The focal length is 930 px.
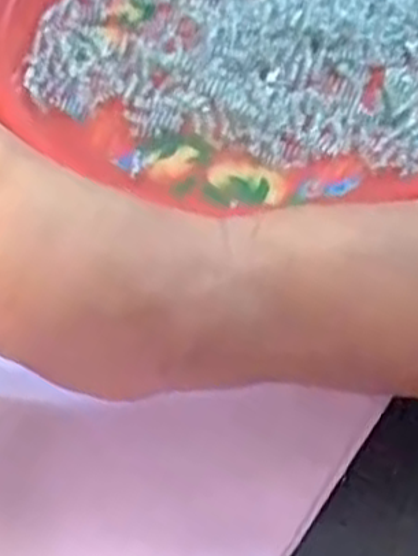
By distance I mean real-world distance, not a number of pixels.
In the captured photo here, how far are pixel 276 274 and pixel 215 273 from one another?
18 mm

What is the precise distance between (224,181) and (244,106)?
0.124 feet

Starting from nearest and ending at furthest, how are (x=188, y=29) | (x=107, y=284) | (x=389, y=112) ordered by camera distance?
1. (x=107, y=284)
2. (x=389, y=112)
3. (x=188, y=29)

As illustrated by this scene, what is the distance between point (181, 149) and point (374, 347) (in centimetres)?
15.1

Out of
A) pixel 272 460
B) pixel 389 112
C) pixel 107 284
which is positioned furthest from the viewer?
pixel 389 112

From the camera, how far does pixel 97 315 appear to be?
0.241 m

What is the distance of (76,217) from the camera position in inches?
9.41

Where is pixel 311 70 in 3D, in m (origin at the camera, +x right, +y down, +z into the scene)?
(0.044, -0.088, 0.398)

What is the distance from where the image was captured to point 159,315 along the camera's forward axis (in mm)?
245

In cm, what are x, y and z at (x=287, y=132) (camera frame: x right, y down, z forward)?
(3.2, -6.0, 38.2)

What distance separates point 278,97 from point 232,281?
161 mm

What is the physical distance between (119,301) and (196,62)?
19.2cm

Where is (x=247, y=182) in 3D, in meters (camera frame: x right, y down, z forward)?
(0.016, -0.038, 0.371)

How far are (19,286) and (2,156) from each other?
0.037m

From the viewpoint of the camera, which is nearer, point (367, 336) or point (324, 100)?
point (367, 336)

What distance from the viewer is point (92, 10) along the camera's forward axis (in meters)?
0.438

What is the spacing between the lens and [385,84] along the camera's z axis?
392 millimetres

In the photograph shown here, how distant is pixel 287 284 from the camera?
25.5 centimetres

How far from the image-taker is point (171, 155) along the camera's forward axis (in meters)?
0.382

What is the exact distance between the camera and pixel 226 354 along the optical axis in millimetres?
256

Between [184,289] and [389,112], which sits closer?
[184,289]

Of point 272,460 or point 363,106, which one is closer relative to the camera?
point 272,460

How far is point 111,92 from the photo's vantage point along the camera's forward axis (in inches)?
15.90
